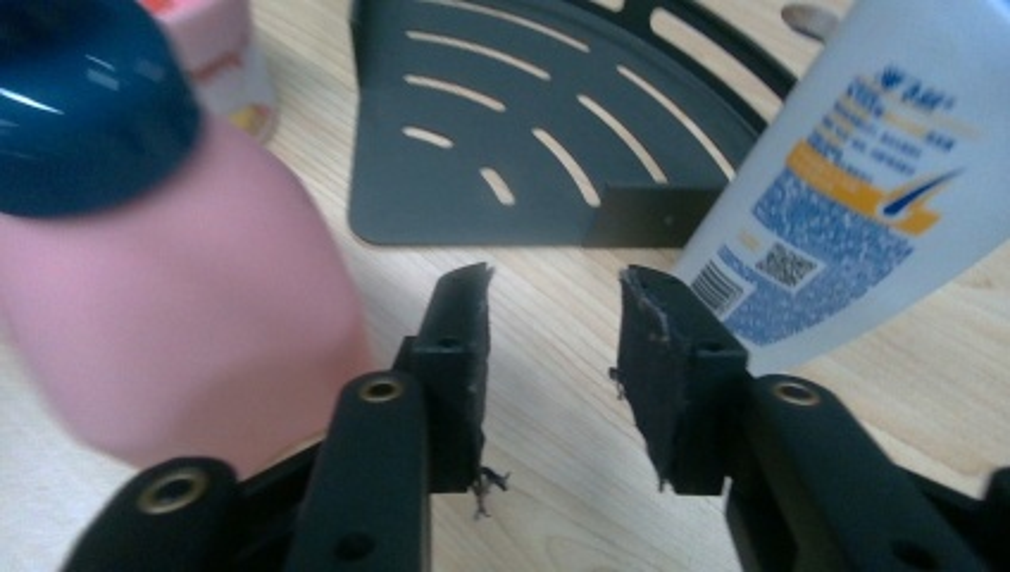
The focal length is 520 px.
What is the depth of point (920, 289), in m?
0.135
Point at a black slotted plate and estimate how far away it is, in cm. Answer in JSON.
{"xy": [513, 86], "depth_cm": 28.3}
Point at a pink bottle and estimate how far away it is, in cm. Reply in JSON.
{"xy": [179, 306], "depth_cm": 10.0}
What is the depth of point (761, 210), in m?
0.144
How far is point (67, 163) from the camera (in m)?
0.079
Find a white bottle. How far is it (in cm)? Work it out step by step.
Position in the image: (861, 210)
Edge pixels: (779, 115), (981, 259)
Size in the image = sqrt((981 - 779)^2 + (259 - 115)^2) = 248 px
Actual size ≈ 5.8 cm
Depth = focal length * actual size / size in the image = 520 * 5.8 / 248 = 12.2 cm
